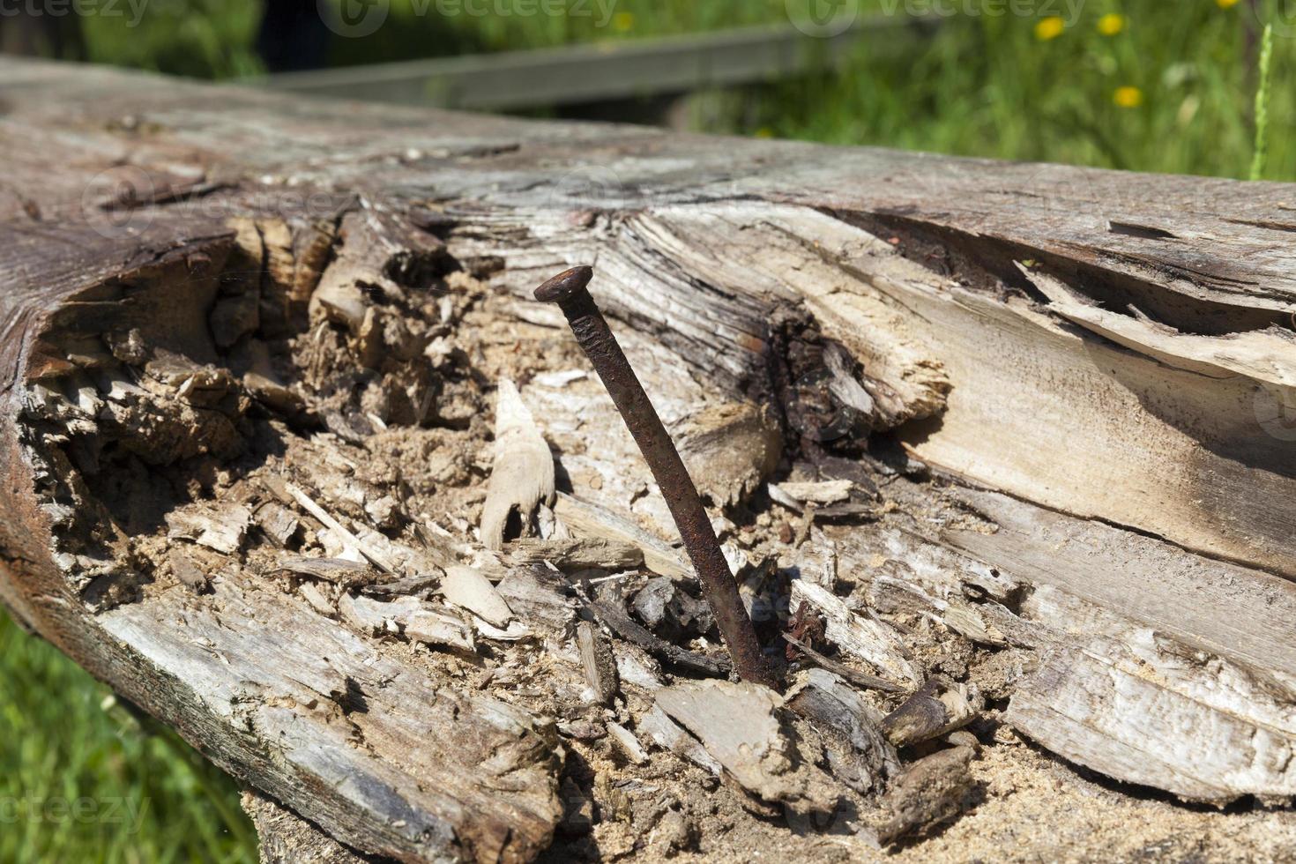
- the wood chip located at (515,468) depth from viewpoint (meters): 0.28
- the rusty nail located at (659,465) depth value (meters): 0.25
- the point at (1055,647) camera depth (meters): 0.26
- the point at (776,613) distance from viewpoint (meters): 0.27
